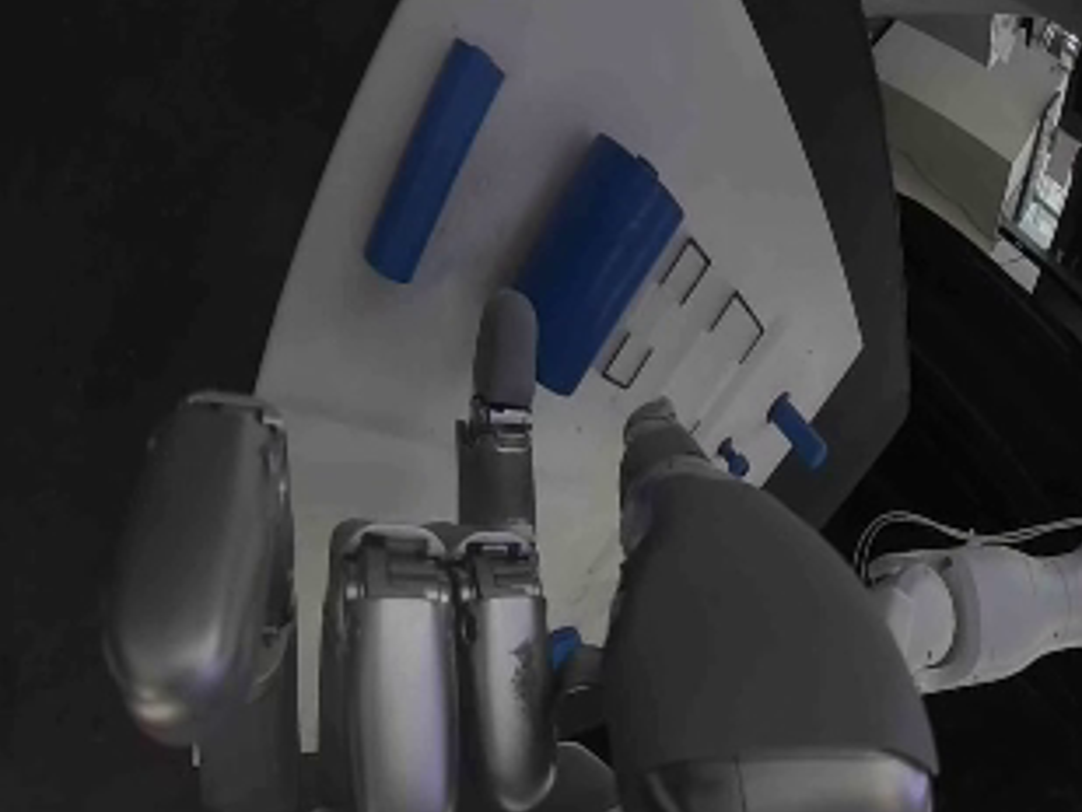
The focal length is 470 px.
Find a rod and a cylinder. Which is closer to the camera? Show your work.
Rod: pixel (432, 162), depth ≈ 10.2 cm
Cylinder: pixel (607, 253), depth ≈ 12.6 cm
Compare the depths: 10.2 < 12.6
Closer: rod
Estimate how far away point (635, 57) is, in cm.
12.2
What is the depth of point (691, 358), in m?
0.20
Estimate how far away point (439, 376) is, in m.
0.16
